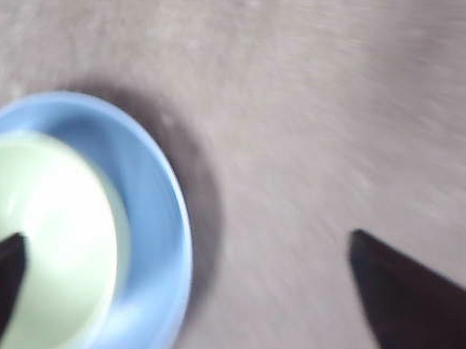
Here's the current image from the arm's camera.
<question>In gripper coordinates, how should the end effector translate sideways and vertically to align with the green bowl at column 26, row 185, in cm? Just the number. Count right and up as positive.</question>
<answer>(-10.8, -8.0)</answer>
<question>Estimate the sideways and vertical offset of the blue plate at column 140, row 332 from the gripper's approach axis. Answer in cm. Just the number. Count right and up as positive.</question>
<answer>(-3.0, -15.4)</answer>
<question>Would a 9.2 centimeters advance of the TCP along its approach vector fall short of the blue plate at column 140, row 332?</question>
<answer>Yes</answer>
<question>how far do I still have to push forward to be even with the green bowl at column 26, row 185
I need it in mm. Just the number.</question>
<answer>187</answer>
